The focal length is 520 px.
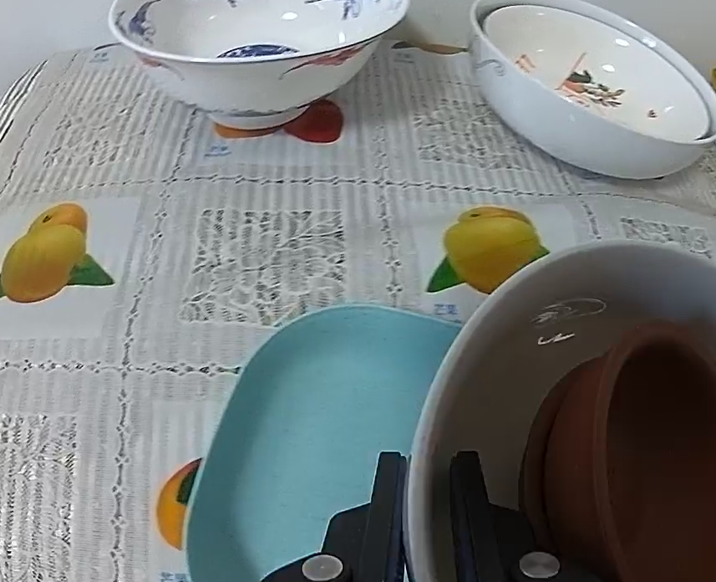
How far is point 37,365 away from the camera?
21.1 centimetres

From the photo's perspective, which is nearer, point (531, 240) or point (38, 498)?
point (38, 498)

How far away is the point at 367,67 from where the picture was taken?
0.365 meters

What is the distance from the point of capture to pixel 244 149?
0.300 m

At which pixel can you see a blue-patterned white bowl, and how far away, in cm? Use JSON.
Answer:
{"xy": [260, 23], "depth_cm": 33.9}

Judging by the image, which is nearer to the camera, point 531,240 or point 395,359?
point 395,359

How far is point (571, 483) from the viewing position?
0.268ft

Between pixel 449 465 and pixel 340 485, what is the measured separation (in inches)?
3.93

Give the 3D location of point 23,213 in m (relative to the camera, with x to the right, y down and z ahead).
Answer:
(-0.202, -0.050, 0.260)

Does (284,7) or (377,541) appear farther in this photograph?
(284,7)

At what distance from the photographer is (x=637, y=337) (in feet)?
0.311

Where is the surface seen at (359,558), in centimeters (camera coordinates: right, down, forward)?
(-0.1, 4.4, 7.8)

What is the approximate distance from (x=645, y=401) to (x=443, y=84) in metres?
0.310

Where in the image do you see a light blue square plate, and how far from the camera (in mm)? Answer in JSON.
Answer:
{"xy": [310, 425], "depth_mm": 197}

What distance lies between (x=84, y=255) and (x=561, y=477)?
0.251m

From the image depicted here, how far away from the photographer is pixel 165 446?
0.199 metres

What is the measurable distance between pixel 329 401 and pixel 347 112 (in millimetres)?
207

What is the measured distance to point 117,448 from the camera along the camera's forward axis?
196mm

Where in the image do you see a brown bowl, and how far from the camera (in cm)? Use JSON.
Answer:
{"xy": [652, 467], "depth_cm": 11.1}

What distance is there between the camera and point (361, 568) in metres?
0.076
